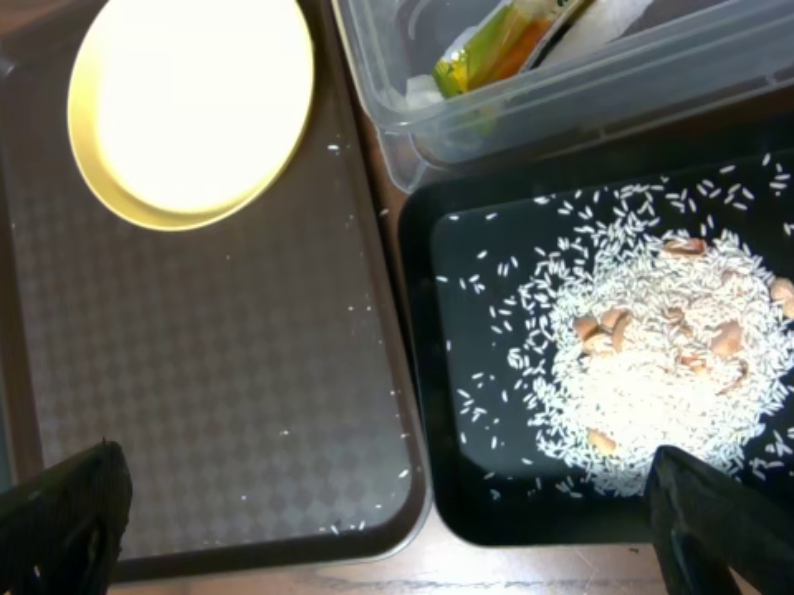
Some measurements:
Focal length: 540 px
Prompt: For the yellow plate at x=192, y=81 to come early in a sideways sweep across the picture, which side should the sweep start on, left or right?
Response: left

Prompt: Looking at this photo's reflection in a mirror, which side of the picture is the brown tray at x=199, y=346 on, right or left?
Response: right

